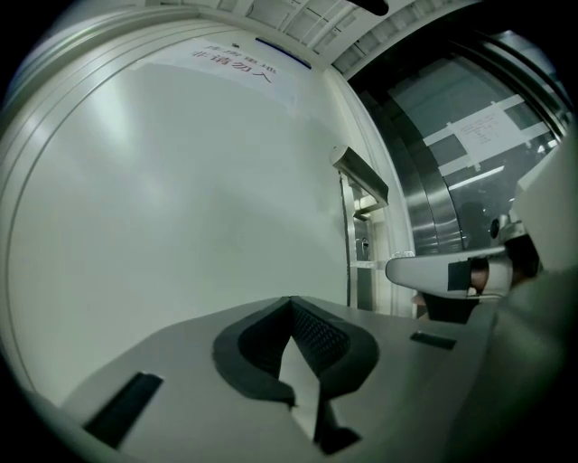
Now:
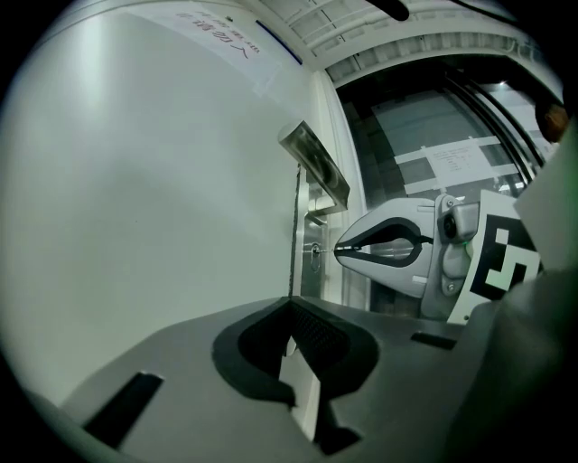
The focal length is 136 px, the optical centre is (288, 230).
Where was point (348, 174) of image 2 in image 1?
[381, 168]
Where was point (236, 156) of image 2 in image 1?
[293, 176]
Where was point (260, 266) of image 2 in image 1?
[325, 261]
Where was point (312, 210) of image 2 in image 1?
[357, 209]
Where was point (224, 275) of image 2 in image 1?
[302, 270]
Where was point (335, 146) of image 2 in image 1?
[365, 143]
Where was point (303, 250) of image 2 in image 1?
[356, 245]
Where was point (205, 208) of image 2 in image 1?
[282, 221]
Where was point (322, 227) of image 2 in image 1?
[367, 222]
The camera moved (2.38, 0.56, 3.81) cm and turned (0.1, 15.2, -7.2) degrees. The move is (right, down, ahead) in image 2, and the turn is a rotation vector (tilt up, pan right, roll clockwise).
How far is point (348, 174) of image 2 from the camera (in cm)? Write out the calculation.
Match in image 1: (381, 168)
Lens distortion: too large to triangulate
Estimated depth ≈ 28.9 cm
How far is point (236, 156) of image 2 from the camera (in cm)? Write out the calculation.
Match in image 1: (293, 176)
Lens distortion: too large to triangulate
Estimated depth ≈ 12.3 cm
